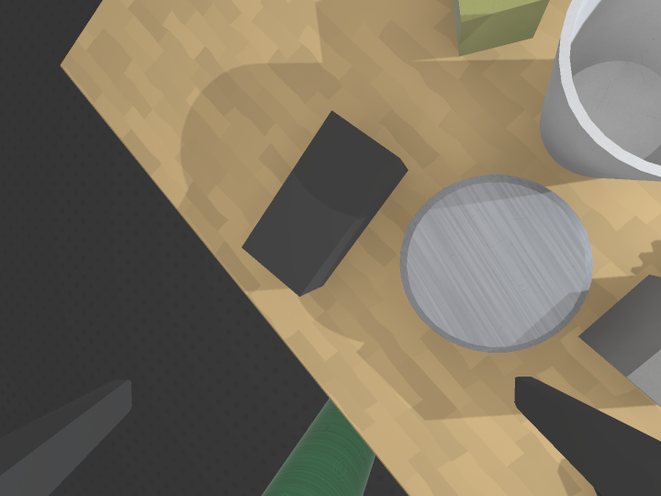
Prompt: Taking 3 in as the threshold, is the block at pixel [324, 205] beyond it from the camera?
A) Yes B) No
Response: A

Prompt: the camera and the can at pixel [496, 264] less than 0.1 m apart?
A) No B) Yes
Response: A

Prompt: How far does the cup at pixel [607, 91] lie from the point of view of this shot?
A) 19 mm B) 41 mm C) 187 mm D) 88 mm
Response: C

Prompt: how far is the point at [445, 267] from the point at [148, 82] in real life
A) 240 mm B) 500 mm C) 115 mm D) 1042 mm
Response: A

